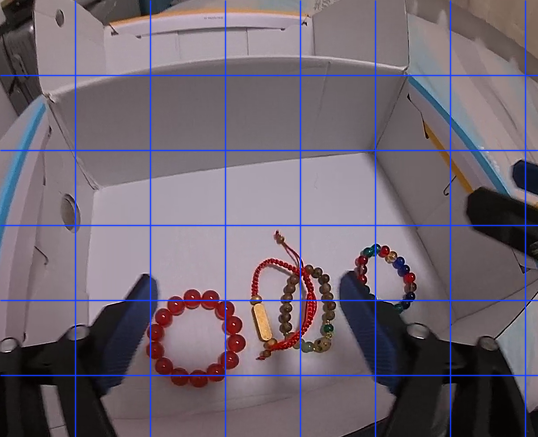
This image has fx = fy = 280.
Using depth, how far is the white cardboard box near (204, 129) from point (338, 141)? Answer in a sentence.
Taking depth into account, the white cardboard box near (204, 129) and point (338, 141) are 14.7 cm apart.
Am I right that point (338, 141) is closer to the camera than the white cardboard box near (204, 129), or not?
No.
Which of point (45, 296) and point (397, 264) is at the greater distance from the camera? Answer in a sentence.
Between point (45, 296) and point (397, 264), the object deeper in the scene is point (397, 264).
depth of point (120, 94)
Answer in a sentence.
The z-distance from the camera to point (120, 94) is 17.5 cm.
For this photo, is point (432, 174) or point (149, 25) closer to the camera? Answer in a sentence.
Of point (432, 174) and point (149, 25), the lower depth value goes to point (432, 174).
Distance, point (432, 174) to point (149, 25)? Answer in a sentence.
The distance of point (432, 174) from point (149, 25) is about 42.9 cm.
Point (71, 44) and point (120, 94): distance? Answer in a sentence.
Point (71, 44) and point (120, 94) are 12.1 cm apart.
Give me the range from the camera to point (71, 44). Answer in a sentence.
Looking through the camera, point (71, 44) is about 18.5 cm away.
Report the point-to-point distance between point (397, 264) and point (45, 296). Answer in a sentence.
Point (45, 296) lies at a distance from point (397, 264) of about 28.5 cm.
